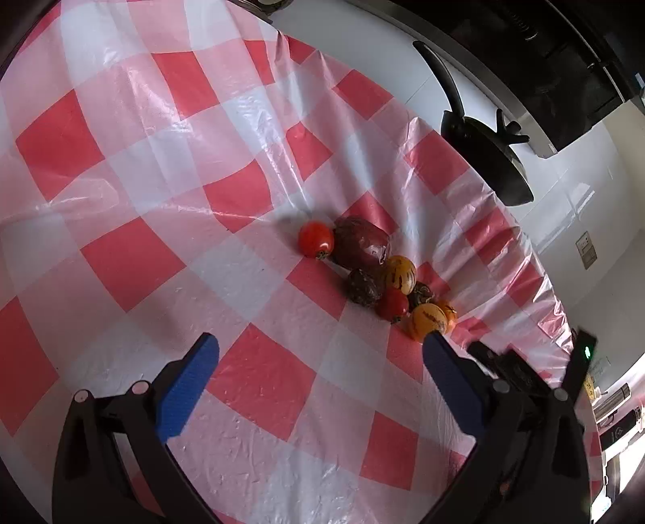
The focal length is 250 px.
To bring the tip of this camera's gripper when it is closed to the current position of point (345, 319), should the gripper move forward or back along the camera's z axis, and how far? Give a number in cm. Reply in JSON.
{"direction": "forward", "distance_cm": 7.9}

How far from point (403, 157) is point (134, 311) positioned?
269 mm

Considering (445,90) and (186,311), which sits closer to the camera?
(186,311)

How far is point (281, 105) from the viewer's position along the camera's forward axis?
0.220m

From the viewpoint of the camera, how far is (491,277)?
9.94 inches

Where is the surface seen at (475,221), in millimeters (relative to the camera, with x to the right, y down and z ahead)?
(173, -49, 239)

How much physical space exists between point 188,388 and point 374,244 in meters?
0.200

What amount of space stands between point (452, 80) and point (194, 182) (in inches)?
16.72

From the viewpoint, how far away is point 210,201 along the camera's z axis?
179 mm

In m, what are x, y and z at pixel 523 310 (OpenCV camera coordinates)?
(0.282, 0.064, 0.260)

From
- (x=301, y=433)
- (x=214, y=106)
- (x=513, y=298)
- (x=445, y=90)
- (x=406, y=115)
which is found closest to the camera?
(x=301, y=433)

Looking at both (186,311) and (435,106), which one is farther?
(435,106)

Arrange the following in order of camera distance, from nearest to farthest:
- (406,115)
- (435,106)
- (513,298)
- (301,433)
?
(301,433) → (406,115) → (513,298) → (435,106)

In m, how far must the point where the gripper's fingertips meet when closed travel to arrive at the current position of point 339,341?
0.064

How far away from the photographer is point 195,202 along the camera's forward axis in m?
0.171

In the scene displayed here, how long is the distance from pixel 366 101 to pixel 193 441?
31.3 centimetres

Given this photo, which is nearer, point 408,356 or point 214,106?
point 214,106

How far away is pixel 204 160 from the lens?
15.2 centimetres

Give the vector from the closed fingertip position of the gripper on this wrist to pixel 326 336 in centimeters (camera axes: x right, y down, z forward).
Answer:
(0.4, 1.9, 5.3)

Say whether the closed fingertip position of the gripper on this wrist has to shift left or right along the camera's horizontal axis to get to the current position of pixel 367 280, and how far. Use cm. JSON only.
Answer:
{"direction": "right", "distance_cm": 4.1}

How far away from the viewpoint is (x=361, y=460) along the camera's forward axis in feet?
0.408

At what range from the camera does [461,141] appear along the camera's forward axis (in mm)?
401

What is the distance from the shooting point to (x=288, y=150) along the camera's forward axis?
0.223 metres

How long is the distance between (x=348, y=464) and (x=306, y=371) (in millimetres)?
70

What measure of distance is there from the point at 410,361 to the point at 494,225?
0.178 meters

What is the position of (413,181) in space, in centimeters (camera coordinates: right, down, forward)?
(9.9, -9.1, 24.6)

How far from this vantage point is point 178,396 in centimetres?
6.6
